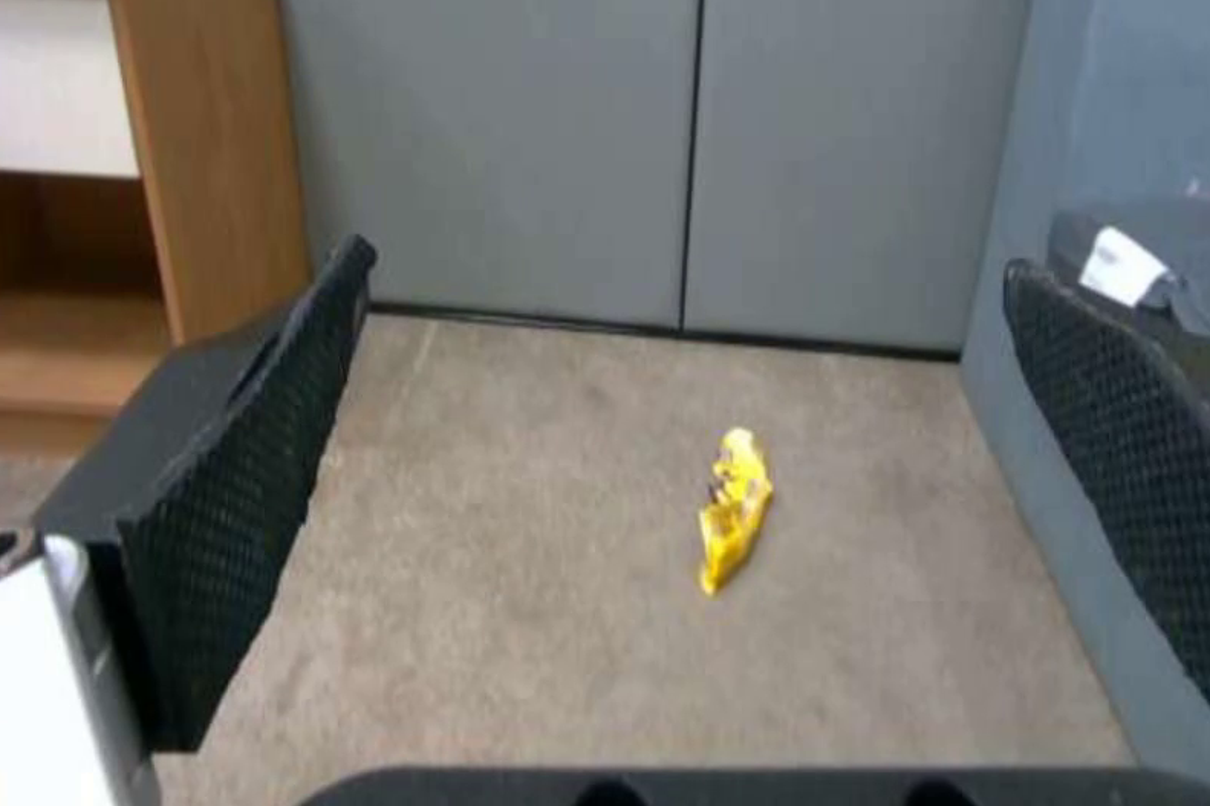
Judging by the image, how wide do you think the yellow snack wrapper is?
5.9 cm

Could you tell me how long the yellow snack wrapper is in the real world?
17.5 cm

